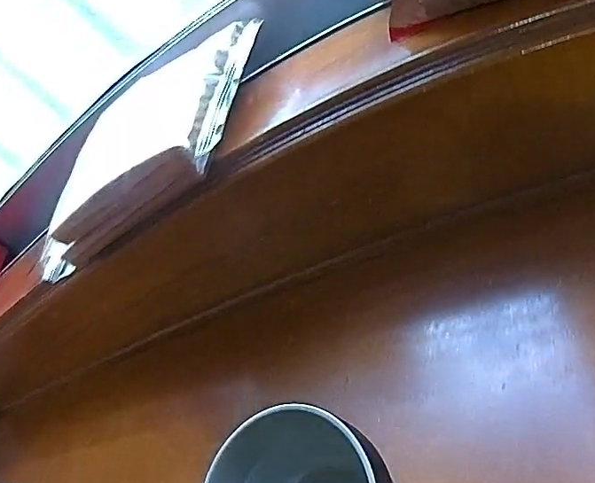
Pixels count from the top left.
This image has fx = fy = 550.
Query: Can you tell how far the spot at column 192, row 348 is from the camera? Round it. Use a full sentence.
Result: The spot at column 192, row 348 sits 0.35 m from the camera.
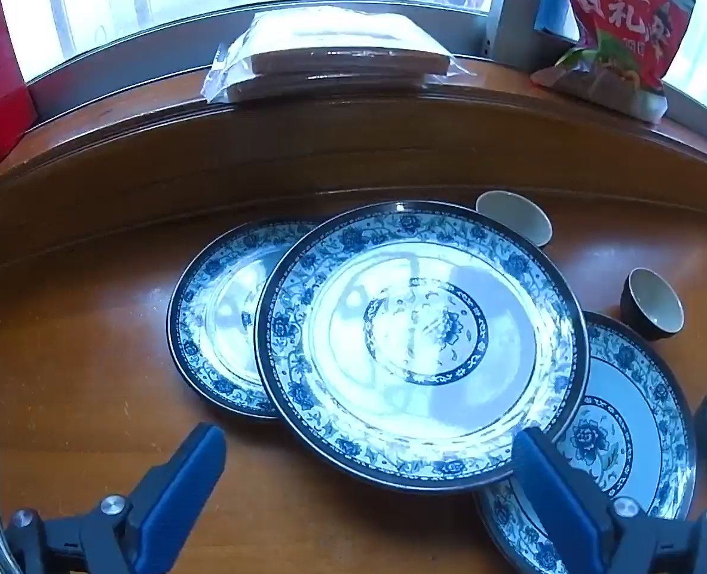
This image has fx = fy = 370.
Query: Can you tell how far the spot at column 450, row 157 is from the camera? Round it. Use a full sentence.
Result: The spot at column 450, row 157 sits 0.26 m from the camera.
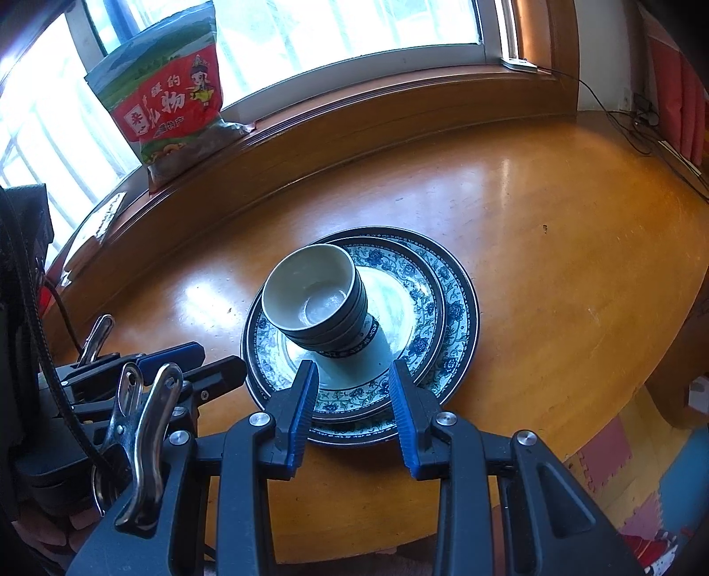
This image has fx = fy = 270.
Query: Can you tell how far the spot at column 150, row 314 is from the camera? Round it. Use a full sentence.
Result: The spot at column 150, row 314 sits 0.28 m from the camera.
